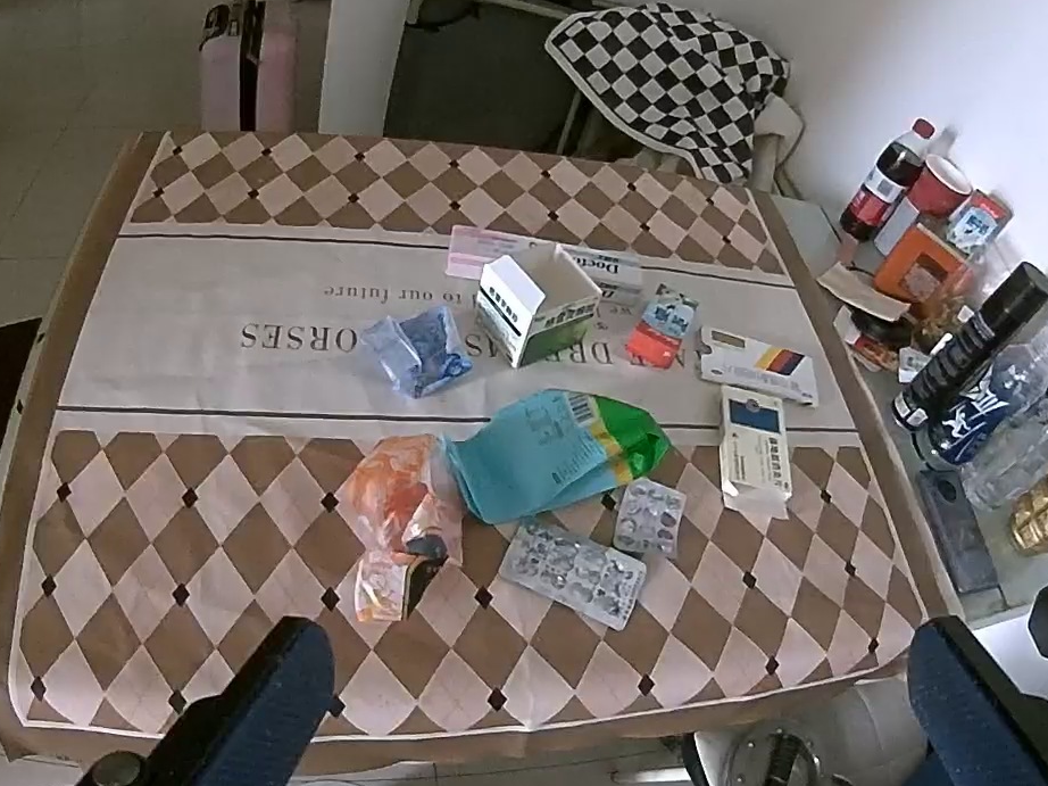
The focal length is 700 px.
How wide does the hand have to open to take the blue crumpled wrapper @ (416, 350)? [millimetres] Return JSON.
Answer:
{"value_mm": 82}
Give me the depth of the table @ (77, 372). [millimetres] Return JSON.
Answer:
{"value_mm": 491}
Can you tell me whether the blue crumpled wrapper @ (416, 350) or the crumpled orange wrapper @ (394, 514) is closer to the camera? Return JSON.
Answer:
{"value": "crumpled orange wrapper"}
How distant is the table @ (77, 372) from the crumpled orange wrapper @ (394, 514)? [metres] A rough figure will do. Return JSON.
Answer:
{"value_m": 0.35}
